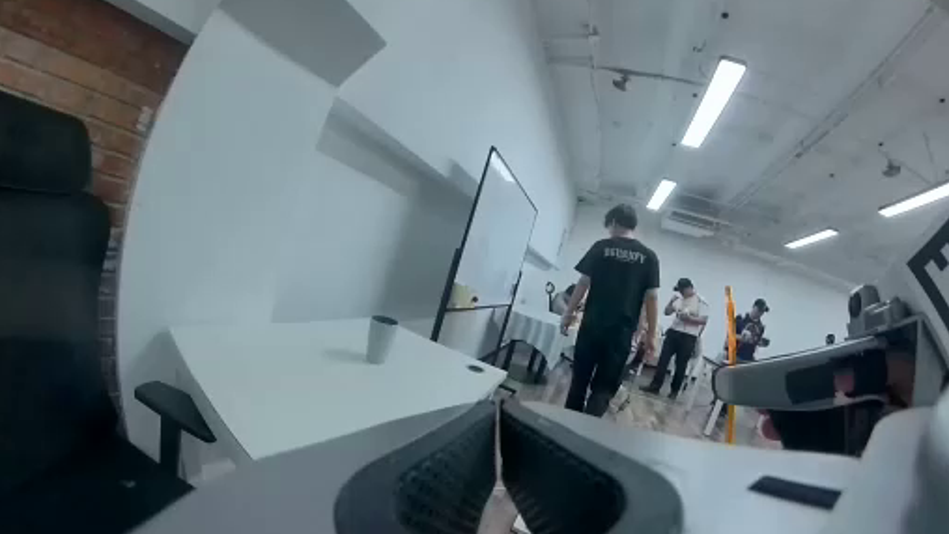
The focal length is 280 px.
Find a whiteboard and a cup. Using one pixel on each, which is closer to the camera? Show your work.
Whiteboard: pixel (495, 239), depth ≈ 175.1 cm
Cup: pixel (383, 329), depth ≈ 70.9 cm
Comparison: 70.9 < 175.1
Closer: cup
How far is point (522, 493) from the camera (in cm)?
8.6
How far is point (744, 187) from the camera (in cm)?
336.1
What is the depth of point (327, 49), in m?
0.571
